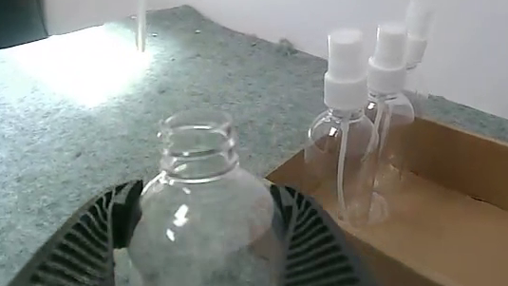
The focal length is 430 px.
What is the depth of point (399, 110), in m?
0.265
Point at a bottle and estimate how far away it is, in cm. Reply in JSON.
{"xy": [205, 246], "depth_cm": 10.4}
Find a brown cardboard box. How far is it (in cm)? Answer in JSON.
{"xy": [440, 257], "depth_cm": 27.4}
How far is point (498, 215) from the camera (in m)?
0.305
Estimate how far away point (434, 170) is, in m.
0.334
